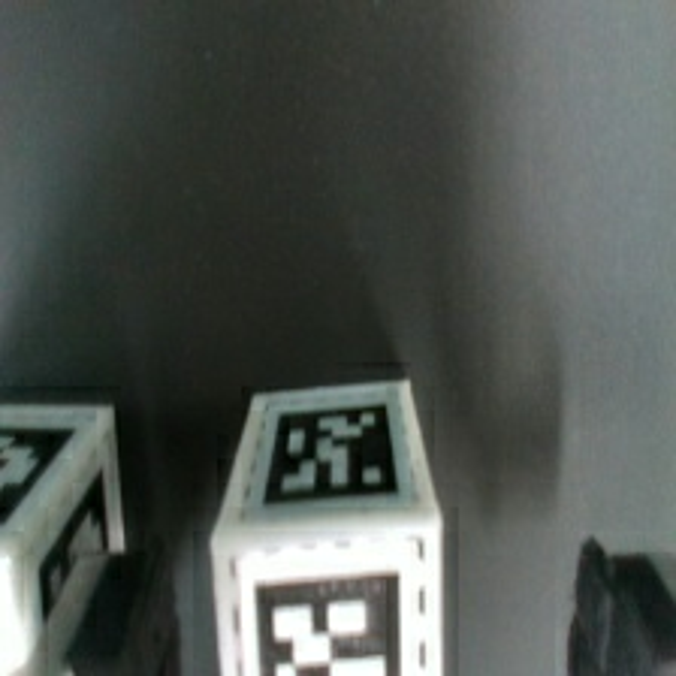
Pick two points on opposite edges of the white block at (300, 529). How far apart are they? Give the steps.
Real size ~ 3.0 cm
Opposite edges: (215, 529), (439, 529)
Size in pixels = 439 - 215 = 224 px
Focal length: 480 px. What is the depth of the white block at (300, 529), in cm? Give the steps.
Depth = focal length * real size / size in pixels = 480 * 3.0 / 224 = 6.4 cm
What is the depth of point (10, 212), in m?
0.086
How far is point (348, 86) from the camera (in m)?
0.083
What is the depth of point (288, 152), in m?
0.085
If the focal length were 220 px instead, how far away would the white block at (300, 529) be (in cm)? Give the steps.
Depth = focal length * real size / size in pixels = 220 * 3.0 / 224 = 2.9 cm
